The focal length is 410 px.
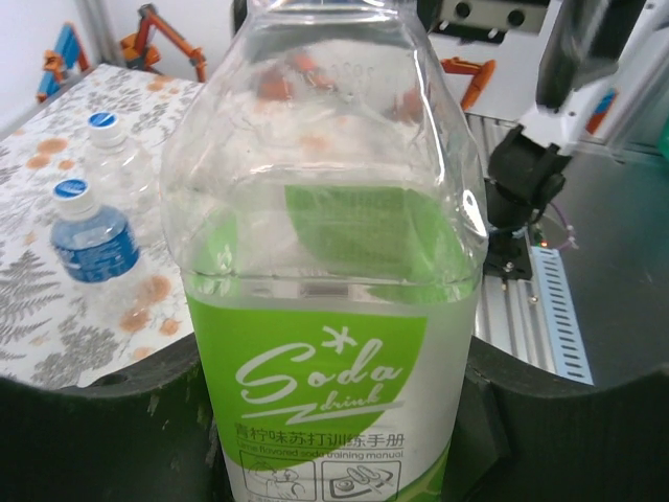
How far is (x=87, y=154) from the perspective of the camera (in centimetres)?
41.9

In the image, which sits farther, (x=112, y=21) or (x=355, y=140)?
(x=112, y=21)

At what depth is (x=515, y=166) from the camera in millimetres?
492

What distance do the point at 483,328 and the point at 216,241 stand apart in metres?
0.471

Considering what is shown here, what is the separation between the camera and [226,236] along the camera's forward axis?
0.203 feet

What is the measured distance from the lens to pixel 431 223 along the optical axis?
60 millimetres

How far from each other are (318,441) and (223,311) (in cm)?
2.9

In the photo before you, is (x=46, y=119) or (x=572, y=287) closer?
(x=572, y=287)

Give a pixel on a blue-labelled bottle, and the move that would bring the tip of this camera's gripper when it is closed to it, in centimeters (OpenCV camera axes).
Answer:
(97, 250), offset (-20.5, -2.0, 20.6)

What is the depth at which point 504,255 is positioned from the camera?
0.547 m

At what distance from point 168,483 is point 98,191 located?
1.416 ft

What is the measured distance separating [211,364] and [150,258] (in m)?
0.467

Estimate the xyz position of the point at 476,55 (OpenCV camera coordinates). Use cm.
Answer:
(25.9, -34.9, 72.3)

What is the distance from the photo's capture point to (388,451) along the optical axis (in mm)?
72

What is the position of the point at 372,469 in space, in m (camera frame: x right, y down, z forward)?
(0.008, 0.039, 0.073)

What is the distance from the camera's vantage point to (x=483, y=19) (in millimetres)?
164

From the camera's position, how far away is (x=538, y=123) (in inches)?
18.65

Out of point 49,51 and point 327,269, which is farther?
point 49,51
